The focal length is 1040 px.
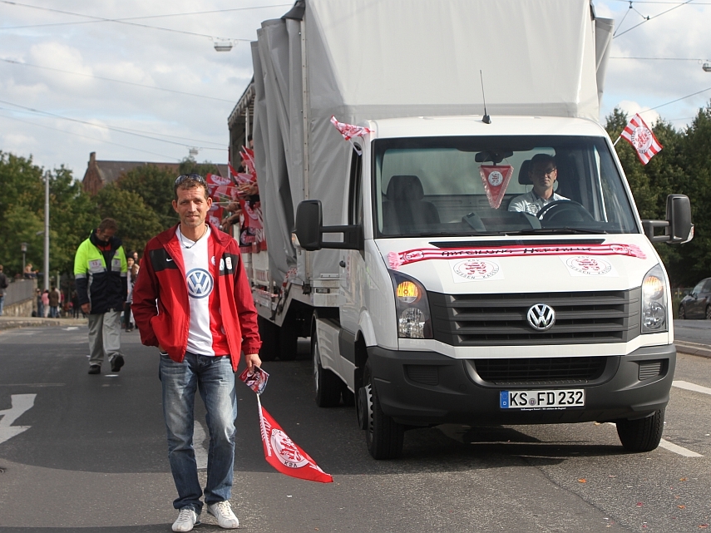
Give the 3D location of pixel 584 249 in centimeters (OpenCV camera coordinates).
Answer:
(150, -11, 678)

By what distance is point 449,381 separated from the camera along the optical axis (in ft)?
20.9

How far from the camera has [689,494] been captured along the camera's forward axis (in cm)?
583

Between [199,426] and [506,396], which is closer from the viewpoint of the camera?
[506,396]

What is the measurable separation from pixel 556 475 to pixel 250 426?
303cm

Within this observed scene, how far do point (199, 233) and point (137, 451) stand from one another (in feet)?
9.48

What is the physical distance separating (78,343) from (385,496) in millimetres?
14357

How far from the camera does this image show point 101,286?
12331mm

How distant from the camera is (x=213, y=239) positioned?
17.2 ft

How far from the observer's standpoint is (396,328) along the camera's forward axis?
6.52m

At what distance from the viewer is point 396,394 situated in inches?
256

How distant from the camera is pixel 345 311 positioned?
813 cm

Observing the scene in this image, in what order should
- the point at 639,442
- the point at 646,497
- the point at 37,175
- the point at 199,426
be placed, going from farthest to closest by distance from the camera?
the point at 37,175 → the point at 199,426 → the point at 639,442 → the point at 646,497

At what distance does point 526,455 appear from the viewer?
707 cm

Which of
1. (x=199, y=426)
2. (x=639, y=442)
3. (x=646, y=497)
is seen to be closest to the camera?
(x=646, y=497)

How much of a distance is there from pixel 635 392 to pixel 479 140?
2275 mm

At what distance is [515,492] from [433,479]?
2.04 feet

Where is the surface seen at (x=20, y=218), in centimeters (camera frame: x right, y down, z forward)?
(-1906, -274, 5908)

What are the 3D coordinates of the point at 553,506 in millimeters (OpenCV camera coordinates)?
(1069, 1298, 5591)

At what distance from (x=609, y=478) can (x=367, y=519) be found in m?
1.71

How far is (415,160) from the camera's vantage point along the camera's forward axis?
7583mm

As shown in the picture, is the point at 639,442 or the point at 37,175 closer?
the point at 639,442

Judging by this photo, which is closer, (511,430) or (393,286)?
(393,286)
